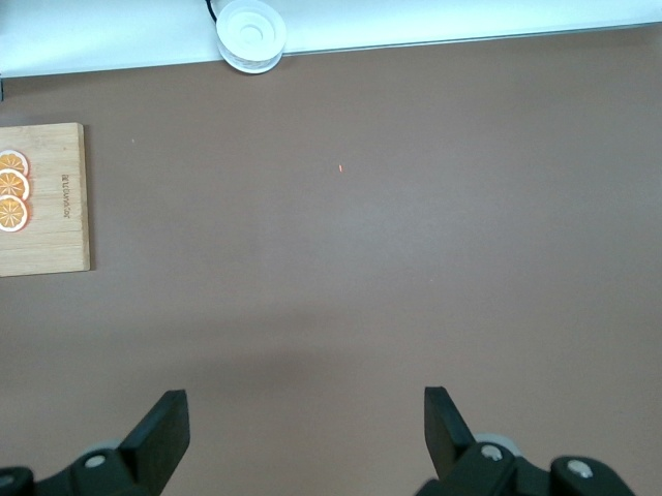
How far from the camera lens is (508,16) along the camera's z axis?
633 mm

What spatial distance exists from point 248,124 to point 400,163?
252 mm

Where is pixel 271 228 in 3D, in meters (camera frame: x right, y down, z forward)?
(-0.099, -0.033, 0.639)

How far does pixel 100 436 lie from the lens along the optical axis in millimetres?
633

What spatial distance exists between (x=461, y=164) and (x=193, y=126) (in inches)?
17.13

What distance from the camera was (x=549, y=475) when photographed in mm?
100

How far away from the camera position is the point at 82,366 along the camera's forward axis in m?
0.636

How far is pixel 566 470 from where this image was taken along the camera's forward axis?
0.311 feet

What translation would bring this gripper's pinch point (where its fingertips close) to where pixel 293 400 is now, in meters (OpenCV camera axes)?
(-0.053, 0.179, 0.469)

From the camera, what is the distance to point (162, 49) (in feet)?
2.104

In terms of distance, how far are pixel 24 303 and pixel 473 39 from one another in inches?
33.07

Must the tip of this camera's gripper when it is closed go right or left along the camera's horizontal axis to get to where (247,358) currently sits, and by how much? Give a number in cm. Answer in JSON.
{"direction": "left", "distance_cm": 12.5}

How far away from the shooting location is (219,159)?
64.2 cm

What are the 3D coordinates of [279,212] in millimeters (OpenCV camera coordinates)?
(-86, -60, 639)

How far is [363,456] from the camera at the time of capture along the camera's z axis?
2.066ft

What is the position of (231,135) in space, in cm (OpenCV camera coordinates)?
(-16.5, -18.3, 64.3)

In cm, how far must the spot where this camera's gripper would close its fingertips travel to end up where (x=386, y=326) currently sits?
48.4

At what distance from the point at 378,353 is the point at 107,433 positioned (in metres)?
0.451

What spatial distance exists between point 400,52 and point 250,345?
53.0 cm

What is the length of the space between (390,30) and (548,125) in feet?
0.973

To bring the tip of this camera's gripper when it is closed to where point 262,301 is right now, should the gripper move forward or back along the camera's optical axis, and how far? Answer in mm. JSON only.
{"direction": "forward", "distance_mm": 473}

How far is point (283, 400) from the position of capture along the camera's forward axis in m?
0.633
